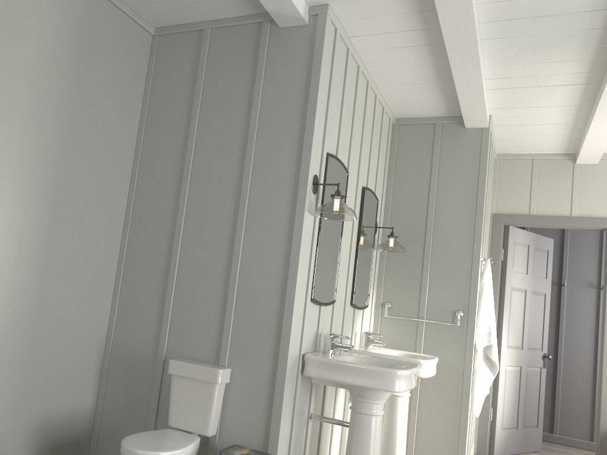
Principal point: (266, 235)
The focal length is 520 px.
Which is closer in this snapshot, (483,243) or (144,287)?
(144,287)

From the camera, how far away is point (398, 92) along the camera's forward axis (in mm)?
3870

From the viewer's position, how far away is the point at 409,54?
3285 mm

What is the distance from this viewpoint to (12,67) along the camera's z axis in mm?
2461

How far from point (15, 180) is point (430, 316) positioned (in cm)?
305

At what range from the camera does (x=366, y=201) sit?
373 cm

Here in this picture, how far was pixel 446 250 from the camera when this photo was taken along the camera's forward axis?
4.09 meters

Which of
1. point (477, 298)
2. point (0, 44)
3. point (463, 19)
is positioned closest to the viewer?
point (0, 44)

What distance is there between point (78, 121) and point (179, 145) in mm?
586

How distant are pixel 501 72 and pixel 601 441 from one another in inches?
124

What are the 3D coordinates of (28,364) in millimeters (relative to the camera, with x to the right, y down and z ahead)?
(-1203, 647, 2639)

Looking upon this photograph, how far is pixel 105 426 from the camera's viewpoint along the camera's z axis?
120 inches

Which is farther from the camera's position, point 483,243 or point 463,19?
point 483,243

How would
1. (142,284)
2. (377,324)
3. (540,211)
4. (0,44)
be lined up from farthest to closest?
1. (540,211)
2. (377,324)
3. (142,284)
4. (0,44)

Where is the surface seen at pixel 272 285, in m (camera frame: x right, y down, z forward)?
(0.03, 0.26, 2.74)

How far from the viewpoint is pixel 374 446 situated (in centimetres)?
276

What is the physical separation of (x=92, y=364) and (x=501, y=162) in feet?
13.3

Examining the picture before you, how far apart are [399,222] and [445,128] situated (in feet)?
2.77

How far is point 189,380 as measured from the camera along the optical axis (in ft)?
8.94

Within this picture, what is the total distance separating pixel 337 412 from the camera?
347 centimetres

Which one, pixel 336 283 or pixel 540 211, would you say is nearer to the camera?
pixel 336 283

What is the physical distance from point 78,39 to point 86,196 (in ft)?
2.77

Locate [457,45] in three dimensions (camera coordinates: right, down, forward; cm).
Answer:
(107, -106, 292)
